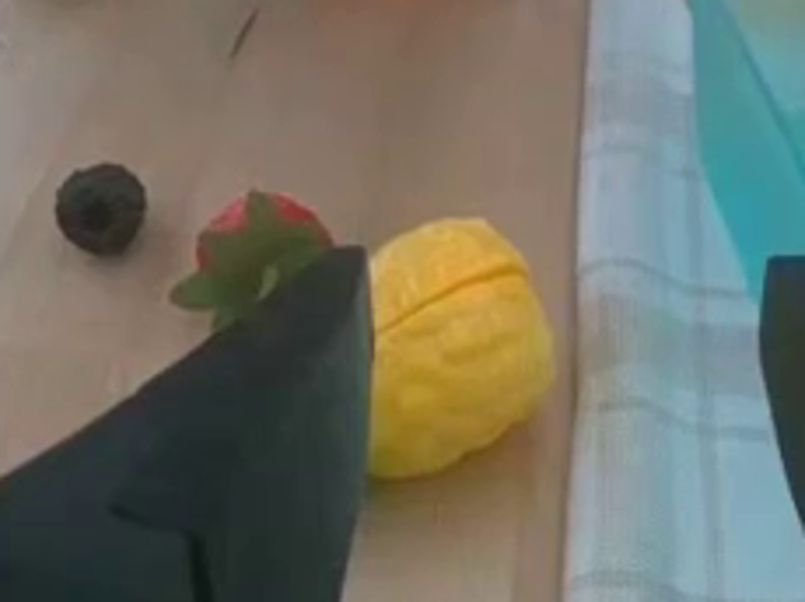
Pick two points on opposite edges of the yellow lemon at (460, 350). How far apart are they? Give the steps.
Actual size ≈ 4.9 cm
Opposite edges: (459, 458), (463, 223)
Size in pixels = sqrt((463 - 459)^2 + (458 - 223)^2) = 235 px
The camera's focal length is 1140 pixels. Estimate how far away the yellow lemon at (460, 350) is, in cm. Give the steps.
Depth = focal length * actual size / size in pixels = 1140 * 4.9 / 235 = 23.8 cm
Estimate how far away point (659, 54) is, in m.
0.338
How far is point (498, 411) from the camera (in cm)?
23.8
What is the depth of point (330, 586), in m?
0.091
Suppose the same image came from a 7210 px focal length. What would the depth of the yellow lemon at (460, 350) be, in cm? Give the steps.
Depth = focal length * actual size / size in pixels = 7210 * 4.9 / 235 = 150.3 cm
